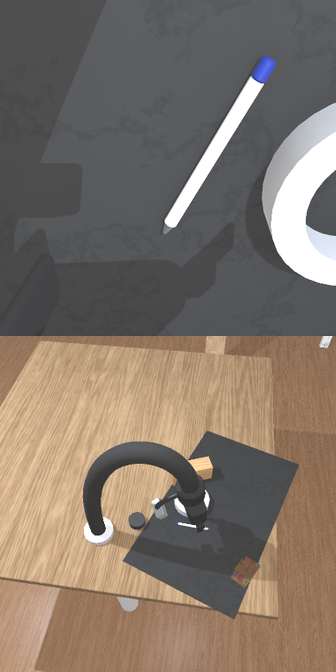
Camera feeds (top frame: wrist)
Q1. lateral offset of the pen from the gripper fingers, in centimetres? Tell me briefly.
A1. Looks like 0.6 cm to the right.

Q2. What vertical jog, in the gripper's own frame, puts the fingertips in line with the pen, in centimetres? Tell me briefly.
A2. Go 2.0 cm up.

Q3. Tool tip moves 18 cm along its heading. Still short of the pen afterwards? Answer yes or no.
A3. No

